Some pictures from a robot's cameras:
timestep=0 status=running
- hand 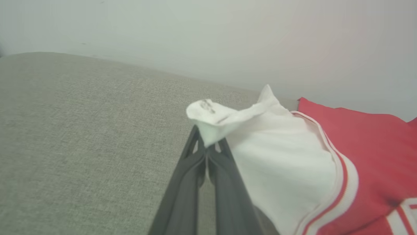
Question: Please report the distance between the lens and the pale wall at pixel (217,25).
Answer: Its depth is about 433 millimeters.

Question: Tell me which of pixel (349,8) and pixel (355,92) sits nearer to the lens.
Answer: Pixel (349,8) is in front.

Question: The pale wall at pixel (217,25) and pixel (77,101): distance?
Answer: I'd say 328 millimeters.

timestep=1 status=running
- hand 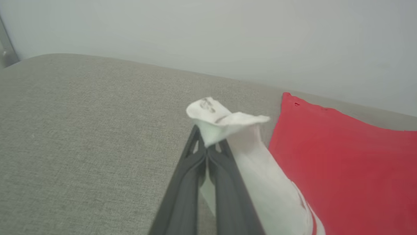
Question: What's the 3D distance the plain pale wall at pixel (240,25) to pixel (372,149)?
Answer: I'd say 430 millimeters.

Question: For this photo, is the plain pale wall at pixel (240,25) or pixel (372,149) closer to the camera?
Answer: Pixel (372,149) is nearer the lens.

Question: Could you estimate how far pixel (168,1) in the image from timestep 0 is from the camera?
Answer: Maybe 412 millimeters.

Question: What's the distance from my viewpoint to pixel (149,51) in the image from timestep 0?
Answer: It's about 490 millimeters away.

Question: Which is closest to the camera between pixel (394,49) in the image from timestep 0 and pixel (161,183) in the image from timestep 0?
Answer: Pixel (161,183) in the image from timestep 0 is nearer the lens.

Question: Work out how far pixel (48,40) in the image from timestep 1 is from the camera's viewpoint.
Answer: Estimated at 604 millimeters.

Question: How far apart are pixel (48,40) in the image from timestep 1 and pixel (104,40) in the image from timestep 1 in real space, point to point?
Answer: The distance is about 191 millimeters.

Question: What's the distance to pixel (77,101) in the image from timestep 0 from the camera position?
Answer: That's 233 millimeters.

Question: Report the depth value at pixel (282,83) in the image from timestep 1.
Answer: Roughly 627 millimeters from the viewpoint.

